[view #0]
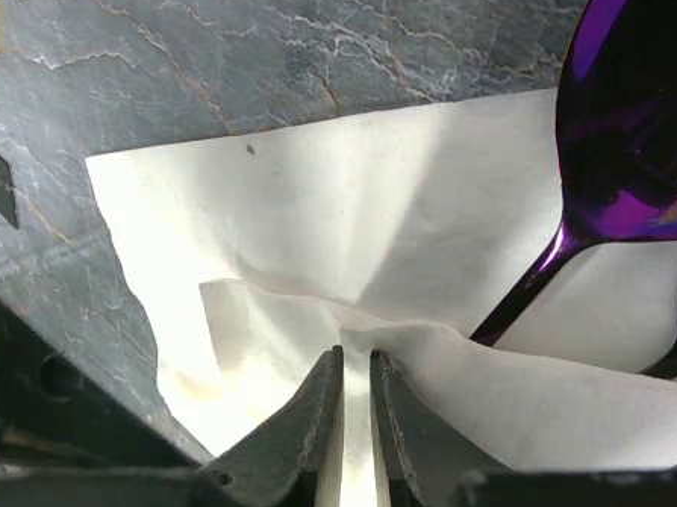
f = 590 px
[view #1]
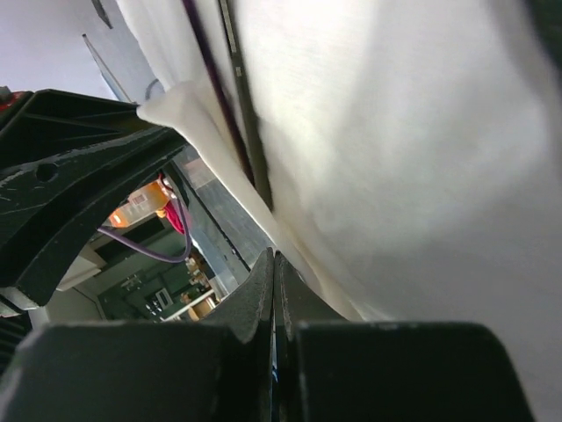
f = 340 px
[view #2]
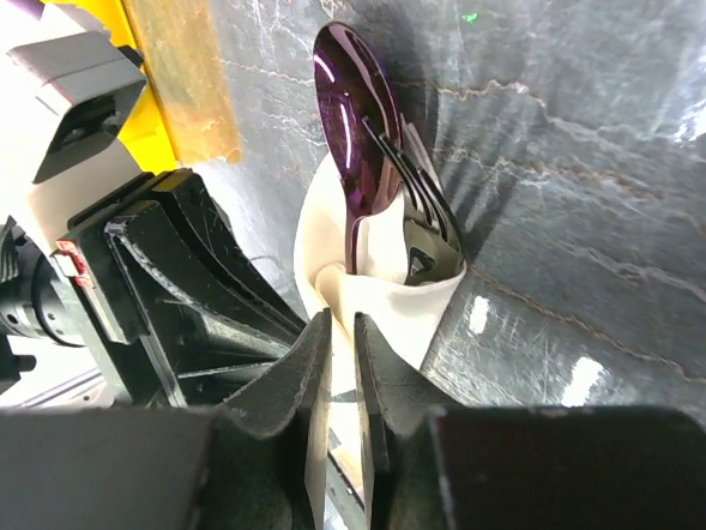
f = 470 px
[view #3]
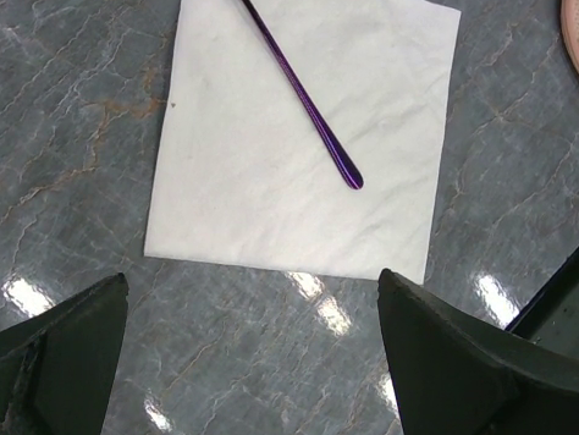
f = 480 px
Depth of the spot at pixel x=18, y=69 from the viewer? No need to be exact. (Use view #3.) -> The spot at pixel x=18, y=69 appears at a camera distance of 0.25 m.
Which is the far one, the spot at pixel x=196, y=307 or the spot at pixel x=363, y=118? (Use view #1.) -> Of the spot at pixel x=196, y=307 and the spot at pixel x=363, y=118, the more remote from the camera is the spot at pixel x=196, y=307.
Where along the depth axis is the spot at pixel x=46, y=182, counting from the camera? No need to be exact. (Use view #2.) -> The z-distance from the camera to the spot at pixel x=46, y=182 is 0.17 m.
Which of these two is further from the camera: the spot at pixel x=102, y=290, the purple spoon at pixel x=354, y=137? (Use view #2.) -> Of the spot at pixel x=102, y=290 and the purple spoon at pixel x=354, y=137, the one with the larger depth is the spot at pixel x=102, y=290.
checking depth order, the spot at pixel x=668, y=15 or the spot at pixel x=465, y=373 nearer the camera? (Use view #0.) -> Between the spot at pixel x=668, y=15 and the spot at pixel x=465, y=373, the one more in the foreground is the spot at pixel x=668, y=15.
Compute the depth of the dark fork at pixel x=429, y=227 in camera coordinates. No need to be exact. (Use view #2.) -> By my estimate, the dark fork at pixel x=429, y=227 is 0.13 m from the camera.
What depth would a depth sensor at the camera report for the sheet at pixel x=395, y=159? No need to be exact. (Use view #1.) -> Relative to the camera, the sheet at pixel x=395, y=159 sits at a depth of 0.07 m.
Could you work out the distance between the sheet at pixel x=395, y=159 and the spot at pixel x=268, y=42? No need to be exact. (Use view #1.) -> The 3D distance between the sheet at pixel x=395, y=159 and the spot at pixel x=268, y=42 comes to 0.04 m.
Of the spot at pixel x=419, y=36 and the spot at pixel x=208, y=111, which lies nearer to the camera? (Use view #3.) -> Depth-wise, of the spot at pixel x=419, y=36 and the spot at pixel x=208, y=111, the nearer is the spot at pixel x=208, y=111.
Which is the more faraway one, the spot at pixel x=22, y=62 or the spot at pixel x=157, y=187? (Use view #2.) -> Comparing the spot at pixel x=22, y=62 with the spot at pixel x=157, y=187, the object at greater depth is the spot at pixel x=157, y=187.
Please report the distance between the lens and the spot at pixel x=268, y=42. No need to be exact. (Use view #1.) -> Seen from the camera, the spot at pixel x=268, y=42 lies at a depth of 0.09 m.
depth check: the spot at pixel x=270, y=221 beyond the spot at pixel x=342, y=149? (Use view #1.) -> yes
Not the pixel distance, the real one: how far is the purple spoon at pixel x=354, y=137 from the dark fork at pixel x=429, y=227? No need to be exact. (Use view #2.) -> The segment joining the purple spoon at pixel x=354, y=137 and the dark fork at pixel x=429, y=227 has a length of 0.03 m.
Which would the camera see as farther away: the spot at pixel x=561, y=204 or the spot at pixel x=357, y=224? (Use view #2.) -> Ranking the spot at pixel x=561, y=204 and the spot at pixel x=357, y=224 by depth, the farther comes out as the spot at pixel x=357, y=224.
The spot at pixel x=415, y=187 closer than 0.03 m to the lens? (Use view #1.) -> no
